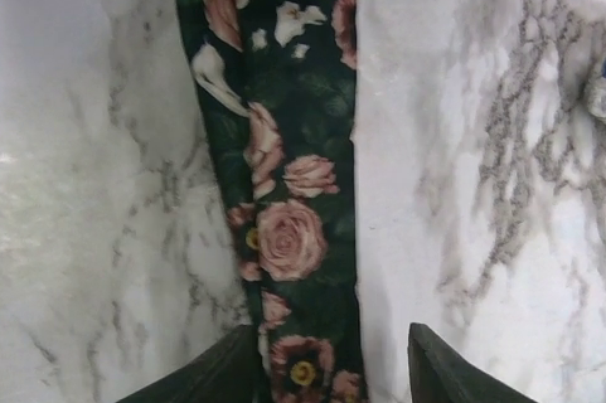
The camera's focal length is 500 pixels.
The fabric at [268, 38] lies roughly 8.6 centimeters from the fingertips.
